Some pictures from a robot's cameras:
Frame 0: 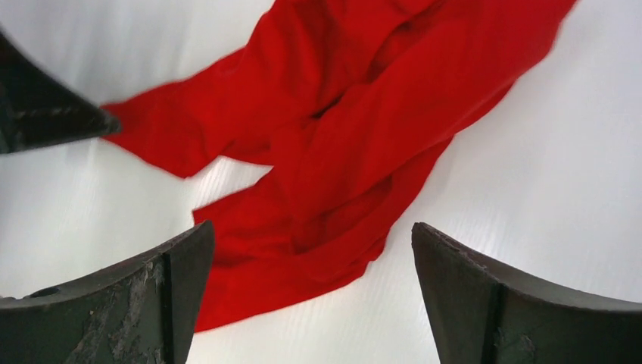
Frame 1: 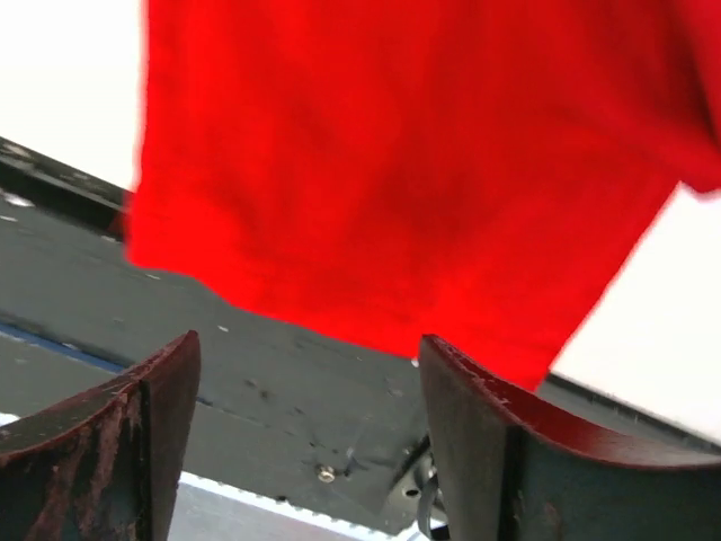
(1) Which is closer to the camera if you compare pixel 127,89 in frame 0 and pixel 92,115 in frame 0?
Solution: pixel 92,115 in frame 0
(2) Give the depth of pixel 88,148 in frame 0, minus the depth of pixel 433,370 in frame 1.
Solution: 21.5 centimetres
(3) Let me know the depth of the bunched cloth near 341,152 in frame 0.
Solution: 26.3 centimetres
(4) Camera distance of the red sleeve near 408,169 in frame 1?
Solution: 15.3 centimetres
